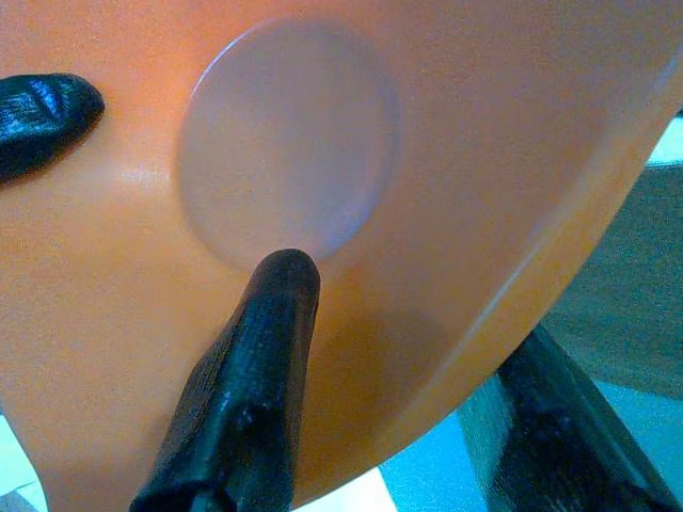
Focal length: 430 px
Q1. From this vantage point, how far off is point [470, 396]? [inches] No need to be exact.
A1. 3 in

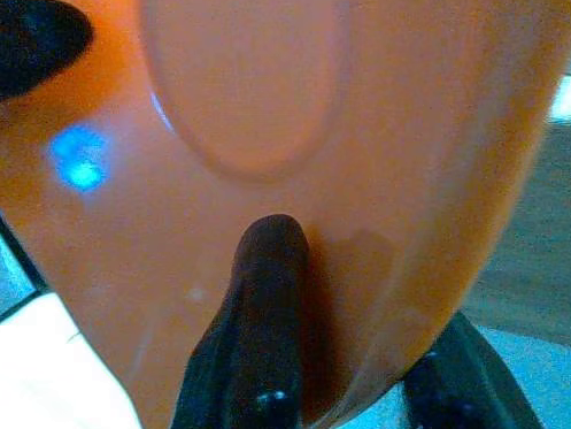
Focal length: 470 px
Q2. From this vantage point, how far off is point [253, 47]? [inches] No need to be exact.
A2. 5 in

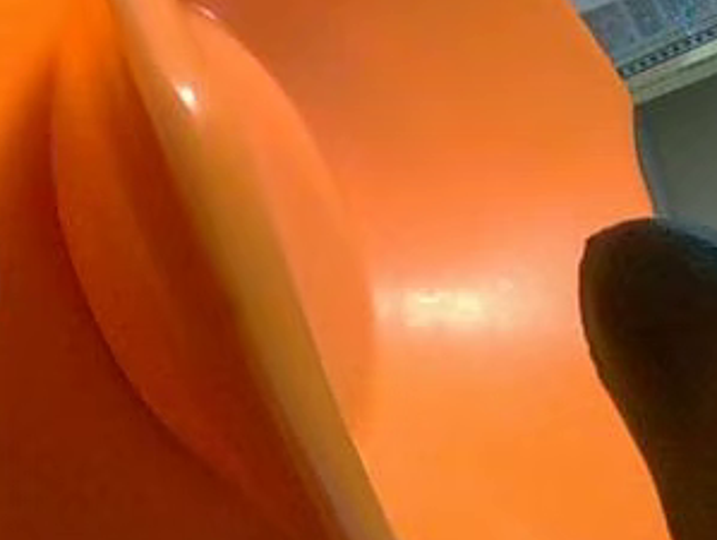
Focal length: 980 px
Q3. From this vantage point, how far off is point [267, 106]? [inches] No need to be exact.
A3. 8 in

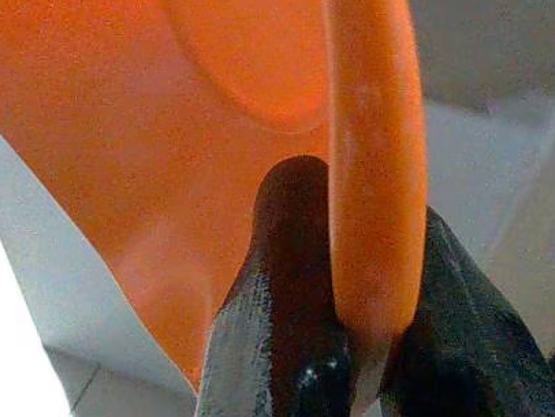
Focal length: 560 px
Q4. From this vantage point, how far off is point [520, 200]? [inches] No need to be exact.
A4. 17 in

